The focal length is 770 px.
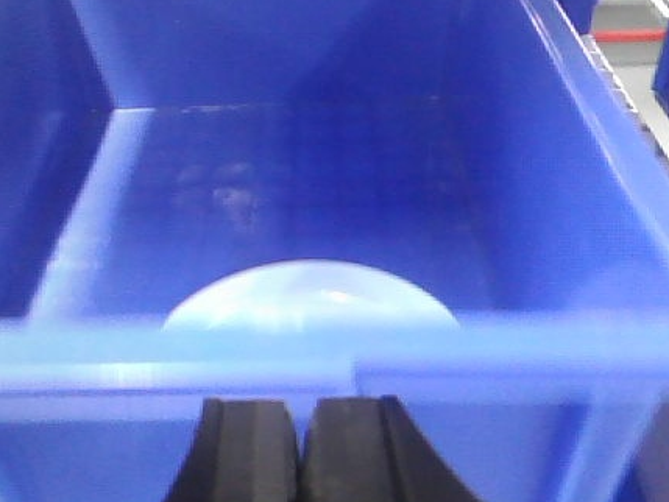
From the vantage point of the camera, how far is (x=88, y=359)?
0.23m

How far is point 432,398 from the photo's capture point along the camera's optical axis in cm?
24.3

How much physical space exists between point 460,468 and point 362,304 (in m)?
0.16

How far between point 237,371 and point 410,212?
34.5cm

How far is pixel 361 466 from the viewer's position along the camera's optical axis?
9.6cm

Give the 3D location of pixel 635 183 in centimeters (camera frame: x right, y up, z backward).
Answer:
(10.8, 2.5, -28.6)

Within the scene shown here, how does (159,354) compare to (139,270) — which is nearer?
(159,354)

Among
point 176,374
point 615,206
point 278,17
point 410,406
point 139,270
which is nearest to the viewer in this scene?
point 176,374

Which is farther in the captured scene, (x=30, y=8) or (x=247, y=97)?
(x=247, y=97)

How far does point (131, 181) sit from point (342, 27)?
0.21 meters

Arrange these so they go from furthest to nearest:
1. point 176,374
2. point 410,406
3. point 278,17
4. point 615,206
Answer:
1. point 278,17
2. point 615,206
3. point 410,406
4. point 176,374

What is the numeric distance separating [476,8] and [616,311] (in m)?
0.30

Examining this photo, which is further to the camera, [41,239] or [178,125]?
[178,125]

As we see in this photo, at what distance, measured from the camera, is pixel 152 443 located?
0.26 metres

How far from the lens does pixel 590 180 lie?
319 mm

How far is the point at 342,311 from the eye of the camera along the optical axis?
0.42 meters

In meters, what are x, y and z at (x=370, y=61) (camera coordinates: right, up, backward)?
(0.030, 0.159, -0.649)

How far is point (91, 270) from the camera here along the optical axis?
1.672ft

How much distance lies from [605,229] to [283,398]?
0.500 feet

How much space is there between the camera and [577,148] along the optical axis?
33.3 cm

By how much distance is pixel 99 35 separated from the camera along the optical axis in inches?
24.97

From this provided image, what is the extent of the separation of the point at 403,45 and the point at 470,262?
222mm

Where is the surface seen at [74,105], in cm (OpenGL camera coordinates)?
(-21.6, 12.1, -63.2)
